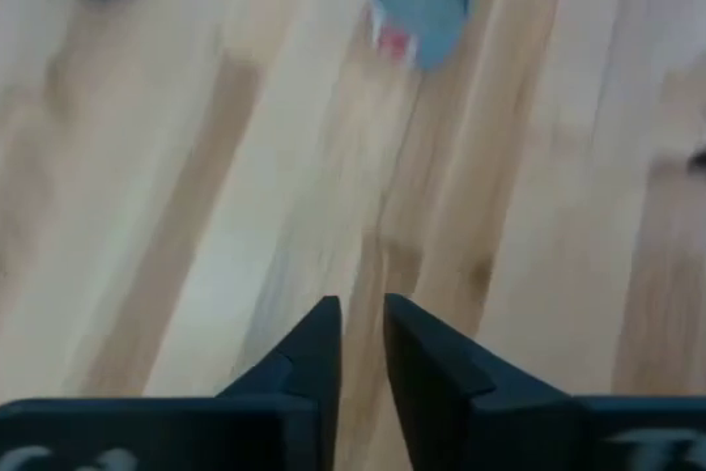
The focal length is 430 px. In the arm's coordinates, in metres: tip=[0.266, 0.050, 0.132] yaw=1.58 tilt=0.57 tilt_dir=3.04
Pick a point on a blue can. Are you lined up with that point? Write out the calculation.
Blue can: at (422, 29)
Going straight down, the gripper lands at: (323, 324)
Error right in the picture ≈ 0.061 m
Error up in the picture ≈ 0.179 m
Picture right, in the arm's axes = (cos(yaw), sin(yaw)) = (cos(1.58), sin(1.58)) = (-0.009, 1.000)
Picture up, in the arm's axes = (-sin(yaw), cos(yaw)) = (-1.000, -0.009)
Move = error right * picture right + error up * picture up = 0.061 * (-0.009, 1.000) + 0.179 * (-1.000, -0.009) = (-0.180, 0.059) m
Goal = tip + move = (0.266, 0.050) + (-0.180, 0.059) = (0.086, 0.109) m
Distance to move = sqrt((-0.180)^2 + 0.059^2) = 0.189 m
Lined up (within 0.02 m)? 0.189 >= 0.02, so no
